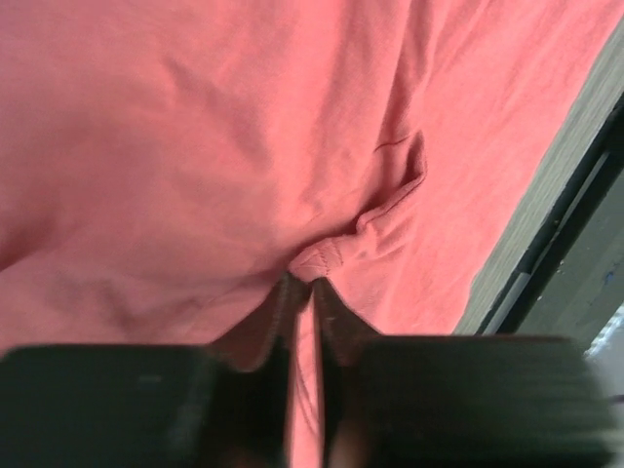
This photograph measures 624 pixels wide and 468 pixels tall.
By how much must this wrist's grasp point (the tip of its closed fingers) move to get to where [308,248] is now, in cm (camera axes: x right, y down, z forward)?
(0.2, -1.4, 0.0)

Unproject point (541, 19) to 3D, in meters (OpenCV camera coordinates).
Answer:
(0.097, -0.091, 0.160)

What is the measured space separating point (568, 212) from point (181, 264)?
24.7 cm

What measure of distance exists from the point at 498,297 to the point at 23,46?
0.912 ft

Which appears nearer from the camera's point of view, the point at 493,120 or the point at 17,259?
the point at 17,259

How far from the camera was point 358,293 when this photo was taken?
6.79 inches

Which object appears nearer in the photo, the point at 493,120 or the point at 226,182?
the point at 226,182

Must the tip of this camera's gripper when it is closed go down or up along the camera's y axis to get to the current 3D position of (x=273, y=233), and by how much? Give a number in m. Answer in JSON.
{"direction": "up", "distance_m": 0.019}

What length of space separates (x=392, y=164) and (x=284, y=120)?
5.0 cm

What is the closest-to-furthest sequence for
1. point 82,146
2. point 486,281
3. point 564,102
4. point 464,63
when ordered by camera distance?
point 82,146, point 464,63, point 564,102, point 486,281

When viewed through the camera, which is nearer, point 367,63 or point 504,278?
point 367,63

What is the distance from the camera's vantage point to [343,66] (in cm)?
12.6

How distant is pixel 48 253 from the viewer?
0.117 metres

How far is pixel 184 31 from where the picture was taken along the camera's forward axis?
10.5 centimetres

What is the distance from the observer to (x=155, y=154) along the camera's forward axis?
4.55 inches

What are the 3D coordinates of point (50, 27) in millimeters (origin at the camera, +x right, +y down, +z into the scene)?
(-66, -52, 94)

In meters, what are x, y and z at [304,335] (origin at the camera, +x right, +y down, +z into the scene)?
(-0.004, 0.042, 0.163)

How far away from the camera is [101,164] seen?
0.370 feet

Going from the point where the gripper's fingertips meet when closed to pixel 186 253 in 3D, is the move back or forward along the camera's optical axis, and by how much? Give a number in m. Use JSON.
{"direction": "back", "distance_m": 0.018}

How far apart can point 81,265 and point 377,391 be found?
0.118 m

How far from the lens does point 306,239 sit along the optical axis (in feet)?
0.491

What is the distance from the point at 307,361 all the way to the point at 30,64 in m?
0.144

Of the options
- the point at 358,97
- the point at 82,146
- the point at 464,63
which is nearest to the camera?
the point at 82,146

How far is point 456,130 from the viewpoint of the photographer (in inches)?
6.57

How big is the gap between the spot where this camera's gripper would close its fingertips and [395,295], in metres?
0.061

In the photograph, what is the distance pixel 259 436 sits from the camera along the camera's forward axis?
0.058 meters

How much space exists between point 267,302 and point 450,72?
0.118m
